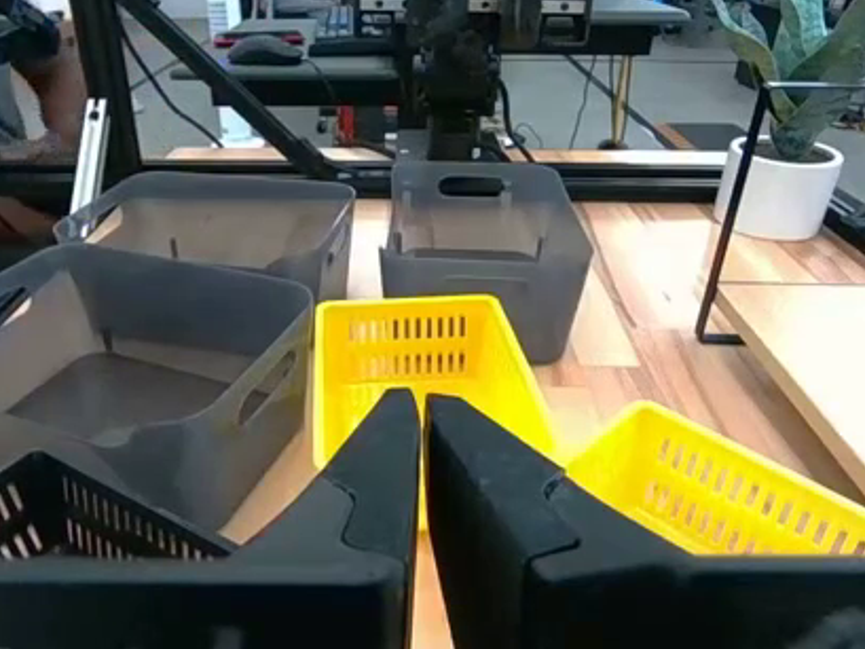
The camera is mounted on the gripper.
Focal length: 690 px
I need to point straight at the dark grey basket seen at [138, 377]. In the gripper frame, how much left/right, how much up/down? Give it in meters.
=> left 0.162 metres / down 0.157 metres
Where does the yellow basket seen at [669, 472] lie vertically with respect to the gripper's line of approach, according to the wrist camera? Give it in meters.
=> down 0.144 metres
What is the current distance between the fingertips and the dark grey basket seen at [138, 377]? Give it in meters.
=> around 0.388 metres
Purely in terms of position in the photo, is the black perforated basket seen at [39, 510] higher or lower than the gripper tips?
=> lower
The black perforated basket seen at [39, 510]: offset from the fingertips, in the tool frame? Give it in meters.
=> left 0.158 metres / down 0.145 metres / forward 0.160 metres
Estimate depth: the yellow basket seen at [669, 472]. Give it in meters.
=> around 0.336 metres
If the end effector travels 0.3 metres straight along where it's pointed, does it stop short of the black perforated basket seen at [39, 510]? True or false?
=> false
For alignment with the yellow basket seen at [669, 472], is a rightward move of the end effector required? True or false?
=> true
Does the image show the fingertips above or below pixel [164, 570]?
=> above
